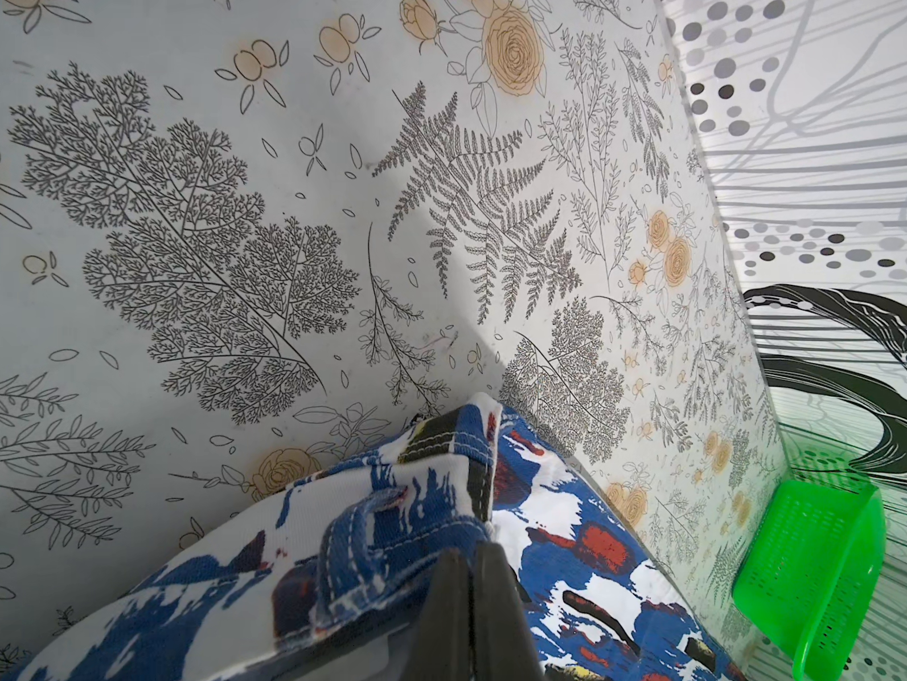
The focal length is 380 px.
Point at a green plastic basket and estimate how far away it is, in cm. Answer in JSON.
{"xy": [806, 580], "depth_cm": 51.2}
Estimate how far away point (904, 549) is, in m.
0.625
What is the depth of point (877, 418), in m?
0.460
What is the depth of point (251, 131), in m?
0.156
